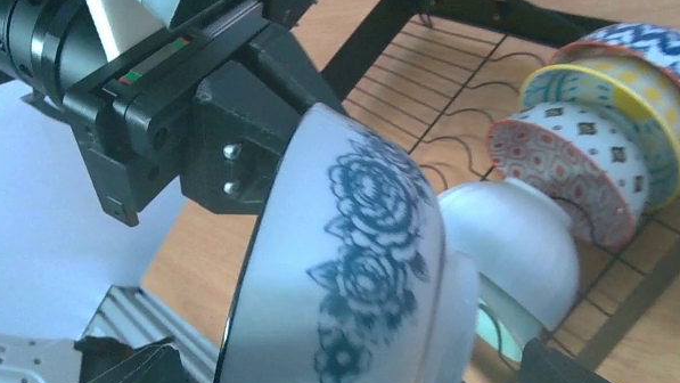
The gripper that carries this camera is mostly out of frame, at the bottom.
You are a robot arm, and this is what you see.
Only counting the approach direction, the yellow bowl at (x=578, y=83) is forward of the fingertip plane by 22.2 centimetres.
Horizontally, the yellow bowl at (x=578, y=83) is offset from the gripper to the right.
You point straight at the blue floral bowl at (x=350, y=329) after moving 0.0 centimetres to the left and 0.9 centimetres up.
